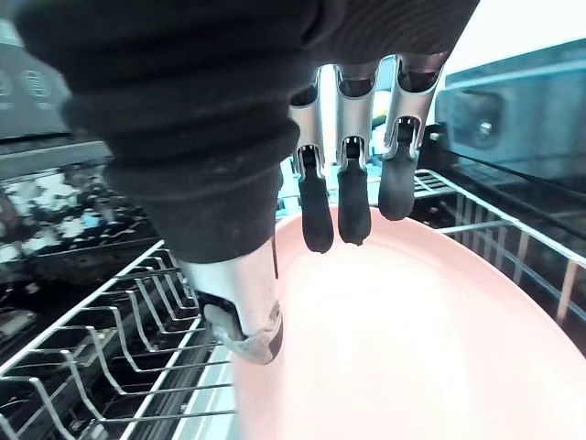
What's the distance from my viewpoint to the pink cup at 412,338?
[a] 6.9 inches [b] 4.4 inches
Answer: a
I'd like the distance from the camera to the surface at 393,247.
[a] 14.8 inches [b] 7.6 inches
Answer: b
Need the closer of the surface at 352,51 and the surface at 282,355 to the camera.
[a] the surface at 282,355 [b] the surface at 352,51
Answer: b
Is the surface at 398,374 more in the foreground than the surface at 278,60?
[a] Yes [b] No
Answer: b
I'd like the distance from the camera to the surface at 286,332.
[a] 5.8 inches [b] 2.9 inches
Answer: a
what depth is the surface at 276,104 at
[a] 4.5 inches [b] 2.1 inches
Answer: b
